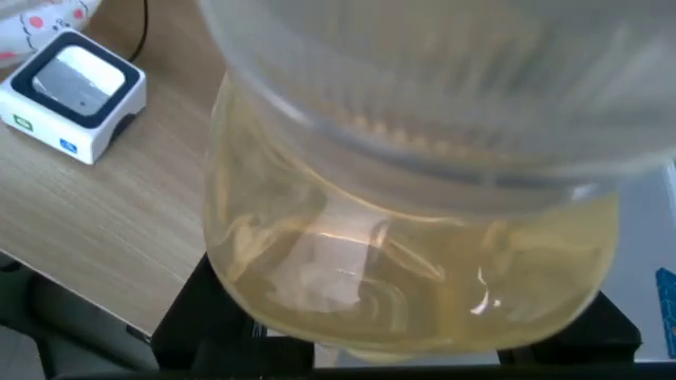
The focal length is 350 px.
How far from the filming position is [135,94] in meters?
0.416

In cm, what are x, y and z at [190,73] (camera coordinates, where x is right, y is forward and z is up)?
(-22.4, 53.0, 17.8)

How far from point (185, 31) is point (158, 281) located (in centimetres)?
39.2

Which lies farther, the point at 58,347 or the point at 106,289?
the point at 58,347

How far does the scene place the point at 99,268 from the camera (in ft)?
1.252

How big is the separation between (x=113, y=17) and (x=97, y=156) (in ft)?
0.736

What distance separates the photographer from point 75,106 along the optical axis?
0.373 meters

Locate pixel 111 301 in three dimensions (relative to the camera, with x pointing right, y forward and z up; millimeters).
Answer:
(-247, 376, -123)

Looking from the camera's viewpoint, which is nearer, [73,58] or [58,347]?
[73,58]

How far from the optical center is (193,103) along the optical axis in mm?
512

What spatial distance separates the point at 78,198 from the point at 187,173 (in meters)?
0.125

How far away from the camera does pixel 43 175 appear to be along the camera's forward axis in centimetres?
38.6

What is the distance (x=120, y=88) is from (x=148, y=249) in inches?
7.59

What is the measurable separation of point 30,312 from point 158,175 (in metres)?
0.789

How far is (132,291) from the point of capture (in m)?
0.389

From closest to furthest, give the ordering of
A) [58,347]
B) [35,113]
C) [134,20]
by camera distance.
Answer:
[35,113], [134,20], [58,347]

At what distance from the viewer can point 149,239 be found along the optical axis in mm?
418

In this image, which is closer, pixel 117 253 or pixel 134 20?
pixel 117 253

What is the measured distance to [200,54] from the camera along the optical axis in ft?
1.813

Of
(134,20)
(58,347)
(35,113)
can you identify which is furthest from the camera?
(58,347)

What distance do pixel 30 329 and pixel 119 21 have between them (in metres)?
0.856

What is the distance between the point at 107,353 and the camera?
3.083 ft

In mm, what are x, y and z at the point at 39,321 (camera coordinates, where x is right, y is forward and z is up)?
(-772, 894, -345)
